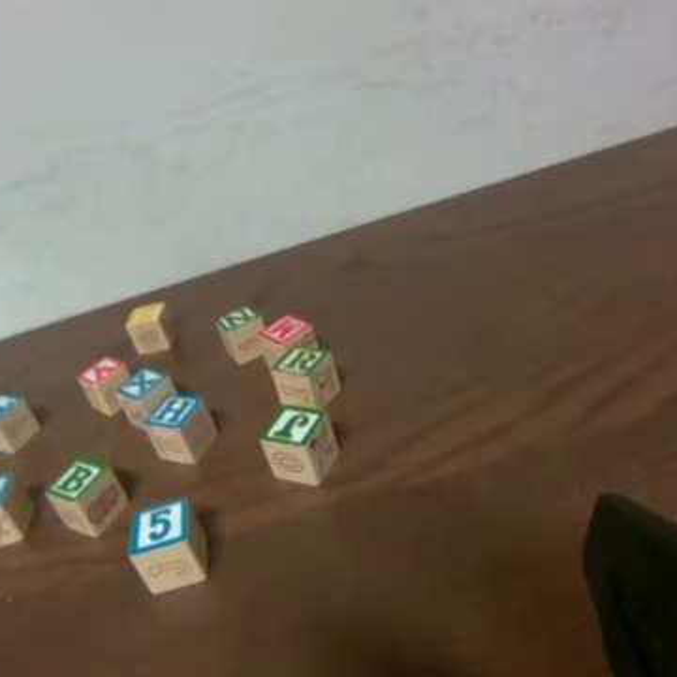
[request] What's the grasp width for the cube at (298,439)?
[reply] roughly 1.6 inches
[request] Give me the depth of the cube at (298,439).
[reply] roughly 12.8 inches
[request] Estimate, in the real 3D scene, the distance from the cube at (298,439) to the block at (168,548).
[reply] roughly 3.4 inches
